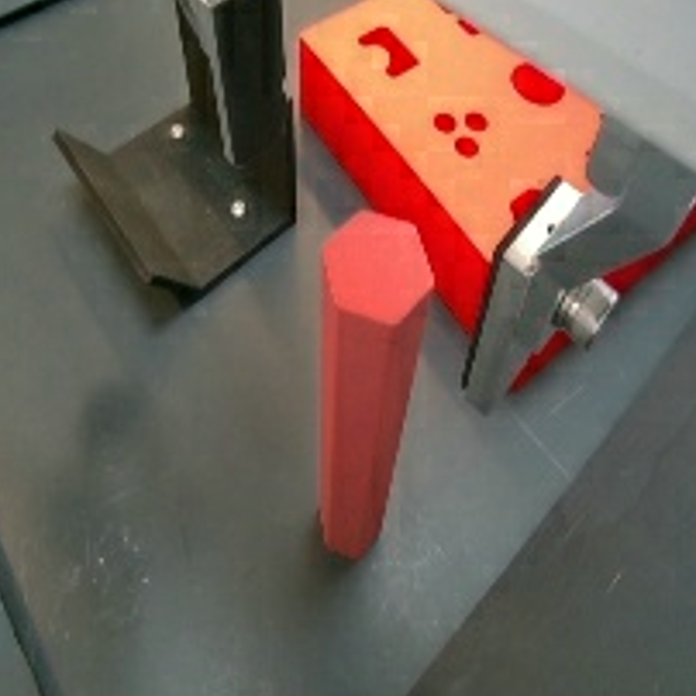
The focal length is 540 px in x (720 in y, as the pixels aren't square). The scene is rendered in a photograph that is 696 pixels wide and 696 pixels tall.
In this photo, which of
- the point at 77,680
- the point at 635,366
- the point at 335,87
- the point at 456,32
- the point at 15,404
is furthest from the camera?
the point at 456,32

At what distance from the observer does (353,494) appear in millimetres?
220

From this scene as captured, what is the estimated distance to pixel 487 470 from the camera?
11.58 inches

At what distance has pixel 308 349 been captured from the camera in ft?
1.054

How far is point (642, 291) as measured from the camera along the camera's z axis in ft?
1.158

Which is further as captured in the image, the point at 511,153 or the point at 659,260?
the point at 659,260

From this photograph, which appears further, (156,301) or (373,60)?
(373,60)

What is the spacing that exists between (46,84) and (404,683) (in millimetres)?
414

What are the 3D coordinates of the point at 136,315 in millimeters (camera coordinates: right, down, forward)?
(-130, -15, 326)

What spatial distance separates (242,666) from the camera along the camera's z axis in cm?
24.6

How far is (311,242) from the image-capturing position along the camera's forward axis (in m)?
0.357

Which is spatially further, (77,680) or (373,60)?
(373,60)

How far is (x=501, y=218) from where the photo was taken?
0.305m

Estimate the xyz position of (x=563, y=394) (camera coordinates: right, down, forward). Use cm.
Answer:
(12.6, 2.0, 31.7)

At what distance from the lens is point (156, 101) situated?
411 millimetres

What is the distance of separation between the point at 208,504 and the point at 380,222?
0.168m

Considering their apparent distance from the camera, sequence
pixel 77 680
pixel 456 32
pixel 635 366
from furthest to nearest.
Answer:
1. pixel 456 32
2. pixel 635 366
3. pixel 77 680

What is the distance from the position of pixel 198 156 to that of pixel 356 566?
240mm

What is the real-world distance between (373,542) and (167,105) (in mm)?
297

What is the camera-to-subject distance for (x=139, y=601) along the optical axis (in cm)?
25.6

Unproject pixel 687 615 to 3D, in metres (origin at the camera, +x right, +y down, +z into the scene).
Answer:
(0.124, 0.073, 0.198)

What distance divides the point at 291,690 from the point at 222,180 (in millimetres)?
246

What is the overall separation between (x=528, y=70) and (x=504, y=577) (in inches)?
10.27
